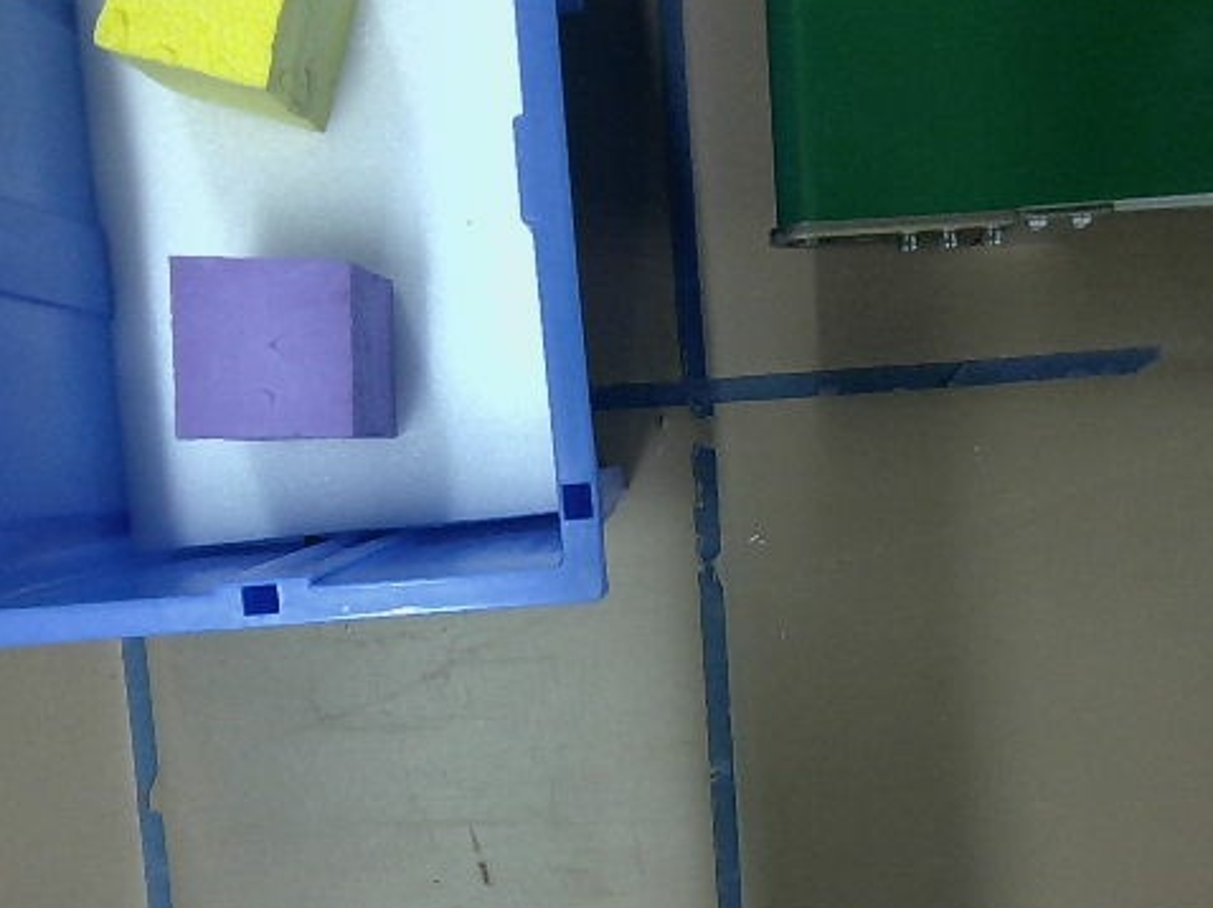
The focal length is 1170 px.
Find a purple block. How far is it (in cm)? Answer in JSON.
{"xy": [285, 348], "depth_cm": 38.0}
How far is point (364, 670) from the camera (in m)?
0.485
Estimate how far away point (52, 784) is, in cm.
49.4
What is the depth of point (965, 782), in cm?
48.2
